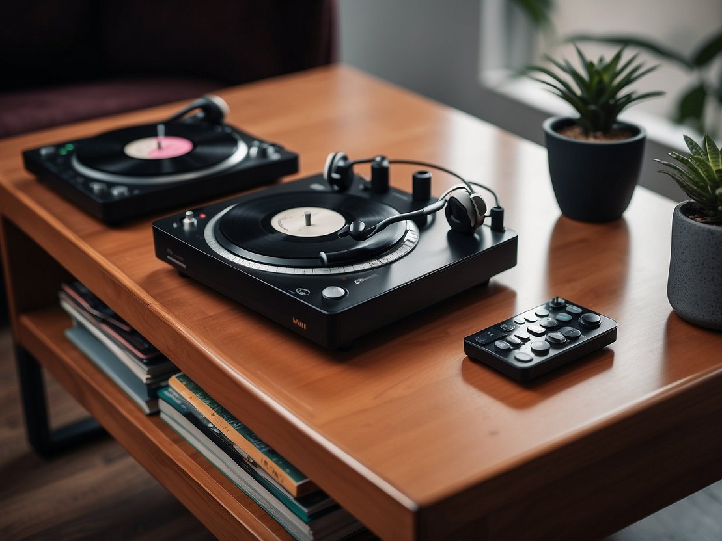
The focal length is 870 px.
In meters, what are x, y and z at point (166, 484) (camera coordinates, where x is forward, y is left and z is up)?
(1.08, 0.24, -0.27)

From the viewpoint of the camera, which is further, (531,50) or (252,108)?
(531,50)

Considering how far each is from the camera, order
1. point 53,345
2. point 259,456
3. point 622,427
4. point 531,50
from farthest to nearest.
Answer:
1. point 531,50
2. point 53,345
3. point 259,456
4. point 622,427

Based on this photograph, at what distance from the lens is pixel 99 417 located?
1227mm

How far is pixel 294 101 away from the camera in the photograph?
5.43ft

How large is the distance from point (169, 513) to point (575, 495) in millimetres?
866

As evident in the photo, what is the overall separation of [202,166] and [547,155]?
19.1 inches

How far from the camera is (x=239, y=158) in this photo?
49.8 inches

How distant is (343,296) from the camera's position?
855mm

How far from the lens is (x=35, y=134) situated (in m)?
1.53

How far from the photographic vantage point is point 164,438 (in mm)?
1084

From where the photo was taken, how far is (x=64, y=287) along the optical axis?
1.34m

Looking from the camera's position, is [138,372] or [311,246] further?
[138,372]

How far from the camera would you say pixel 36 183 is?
1.31 metres

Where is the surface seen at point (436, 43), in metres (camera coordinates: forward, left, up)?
(2.84, -0.25, 0.74)

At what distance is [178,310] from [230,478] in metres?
0.21

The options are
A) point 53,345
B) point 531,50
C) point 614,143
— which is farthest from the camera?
point 531,50

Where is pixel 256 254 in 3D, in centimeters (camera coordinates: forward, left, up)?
(95, 11, 2)

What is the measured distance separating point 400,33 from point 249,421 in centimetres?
230

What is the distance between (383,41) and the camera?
297 cm

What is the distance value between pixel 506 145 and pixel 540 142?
4.11 feet

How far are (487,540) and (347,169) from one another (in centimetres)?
54
